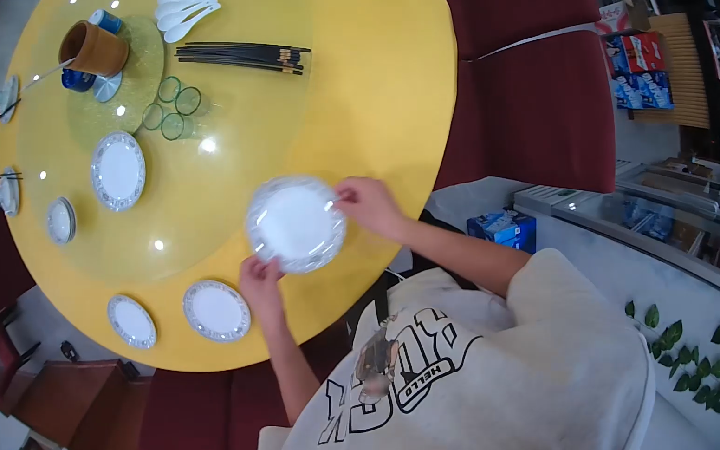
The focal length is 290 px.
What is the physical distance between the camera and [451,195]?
150.5 cm

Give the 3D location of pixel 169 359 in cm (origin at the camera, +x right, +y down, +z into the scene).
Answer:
(-51.0, 36.2, 57.7)

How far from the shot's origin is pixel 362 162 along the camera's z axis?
22.68 inches

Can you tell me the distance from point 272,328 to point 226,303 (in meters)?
0.227

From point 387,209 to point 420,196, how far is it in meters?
0.213

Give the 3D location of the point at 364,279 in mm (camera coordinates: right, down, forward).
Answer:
(11, 122, 636)

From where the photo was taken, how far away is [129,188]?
17.96 inches

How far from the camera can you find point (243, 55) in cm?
43.8

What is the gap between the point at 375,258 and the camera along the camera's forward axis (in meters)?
0.635

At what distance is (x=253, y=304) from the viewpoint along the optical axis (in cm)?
45.1

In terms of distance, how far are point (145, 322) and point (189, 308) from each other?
17.1cm

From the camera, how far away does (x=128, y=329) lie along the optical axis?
56.4 centimetres

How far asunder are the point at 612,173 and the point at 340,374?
719mm

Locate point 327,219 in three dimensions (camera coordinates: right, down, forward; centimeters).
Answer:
(-5.4, -1.0, 47.6)

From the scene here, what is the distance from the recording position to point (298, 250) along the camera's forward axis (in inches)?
19.40

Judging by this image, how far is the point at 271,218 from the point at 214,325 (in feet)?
1.145

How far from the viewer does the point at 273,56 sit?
1.477 ft

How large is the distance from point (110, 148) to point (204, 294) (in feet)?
1.327
